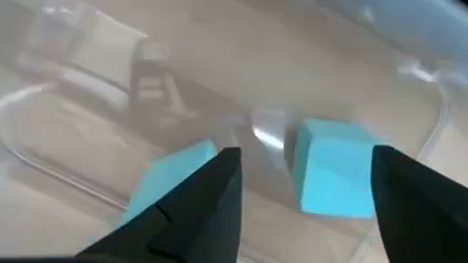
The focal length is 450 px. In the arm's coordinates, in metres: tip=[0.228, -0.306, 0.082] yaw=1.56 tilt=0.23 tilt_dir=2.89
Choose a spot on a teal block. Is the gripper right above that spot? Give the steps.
Teal block: at (336, 143)
Where the gripper would land: (282, 102)
Offset right in the image ~ 0.017 m
Offset up in the image ~ -0.010 m
Image right, in the arm's axes = (cos(yaw), sin(yaw)) = (cos(1.56), sin(1.56)) = (0.011, 1.000)
Image up, in the arm's axes = (-sin(yaw), cos(yaw)) = (-1.000, 0.011)
Move = offset right * image right + offset up * image up = 0.017 * (0.011, 1.000) + (-0.010) * (-1.000, 0.011) = (0.010, 0.017) m
Goal = tip + move = (0.228, -0.306) + (0.010, 0.017) = (0.238, -0.289) m
Length of the move = sqrt(0.010**2 + 0.017**2) = 0.01972 m
Lined up (within 0.02 m)? 0.01972 < 0.02, so yes
